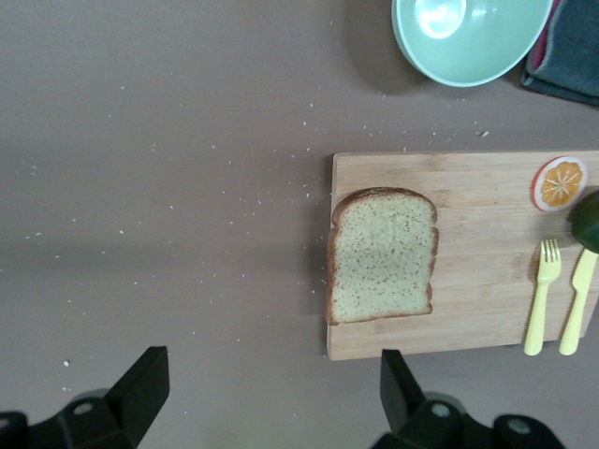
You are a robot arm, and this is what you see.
In the camera's frame, with x right, y down, z forward, what is the (x, y, z) position of the bread slice in centimetres?
(7.9, 1.2, 35.0)

